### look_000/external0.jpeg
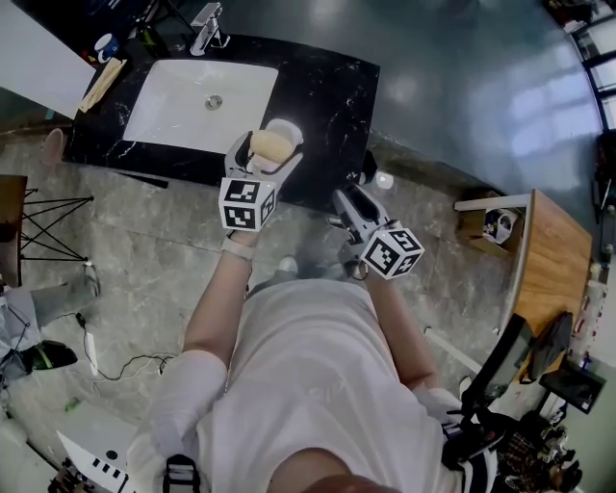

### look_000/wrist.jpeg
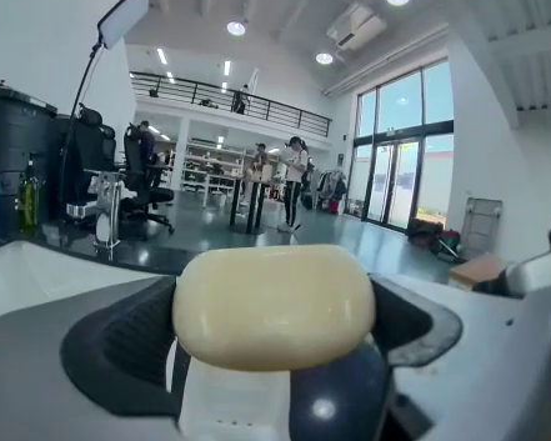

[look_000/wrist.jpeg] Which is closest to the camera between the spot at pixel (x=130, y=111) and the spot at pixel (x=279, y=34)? the spot at pixel (x=130, y=111)
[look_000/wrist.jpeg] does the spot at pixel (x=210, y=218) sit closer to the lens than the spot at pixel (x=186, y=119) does yes
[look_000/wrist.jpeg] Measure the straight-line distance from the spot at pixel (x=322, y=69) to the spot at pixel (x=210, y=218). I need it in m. 7.42 meters
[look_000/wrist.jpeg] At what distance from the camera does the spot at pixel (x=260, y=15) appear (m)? 4.03 meters
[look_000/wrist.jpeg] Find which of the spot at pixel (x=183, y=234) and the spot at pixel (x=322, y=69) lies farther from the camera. the spot at pixel (x=322, y=69)
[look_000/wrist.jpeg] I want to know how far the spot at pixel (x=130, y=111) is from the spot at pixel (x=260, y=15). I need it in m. 5.41 meters
